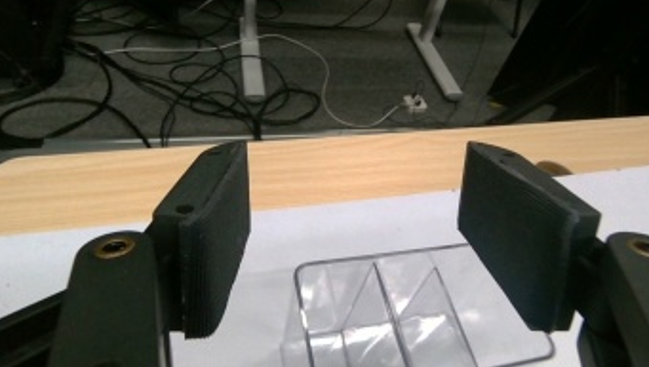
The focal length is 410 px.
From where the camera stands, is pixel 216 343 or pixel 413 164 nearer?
pixel 216 343

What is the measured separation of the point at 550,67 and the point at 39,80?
160.1 cm

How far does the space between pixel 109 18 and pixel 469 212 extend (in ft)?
5.748

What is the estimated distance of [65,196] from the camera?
341 millimetres

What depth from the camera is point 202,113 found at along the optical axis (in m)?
1.277

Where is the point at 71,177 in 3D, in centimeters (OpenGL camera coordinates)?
(-21.7, 0.5, -35.3)

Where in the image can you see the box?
[402,320]

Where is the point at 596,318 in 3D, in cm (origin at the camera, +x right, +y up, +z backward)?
(4.8, -2.4, -7.2)

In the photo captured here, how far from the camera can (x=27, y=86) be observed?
48.28 inches

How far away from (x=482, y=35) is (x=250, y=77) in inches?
44.57

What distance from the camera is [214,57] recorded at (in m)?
1.447

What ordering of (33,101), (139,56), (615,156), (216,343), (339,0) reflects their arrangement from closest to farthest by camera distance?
(216,343) → (615,156) → (33,101) → (139,56) → (339,0)

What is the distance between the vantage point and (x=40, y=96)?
1234mm

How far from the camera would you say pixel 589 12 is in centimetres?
115.3

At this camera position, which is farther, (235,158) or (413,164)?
(413,164)

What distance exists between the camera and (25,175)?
1.140 feet

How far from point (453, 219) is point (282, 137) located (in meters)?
0.937

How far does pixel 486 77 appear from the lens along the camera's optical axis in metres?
1.628
